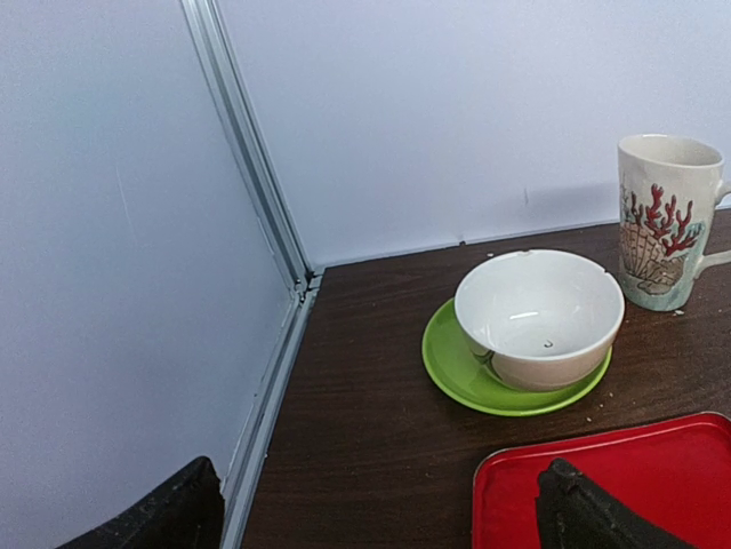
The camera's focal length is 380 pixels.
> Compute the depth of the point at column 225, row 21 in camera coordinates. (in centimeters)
About 35.2 cm.
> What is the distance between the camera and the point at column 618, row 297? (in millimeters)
About 215 mm.
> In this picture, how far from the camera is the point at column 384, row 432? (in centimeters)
About 26.3 cm.
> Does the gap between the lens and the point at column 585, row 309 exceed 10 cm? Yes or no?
Yes.
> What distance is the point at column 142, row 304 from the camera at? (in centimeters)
About 23.9 cm.
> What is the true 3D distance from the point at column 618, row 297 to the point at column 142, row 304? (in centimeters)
About 32.4 cm.
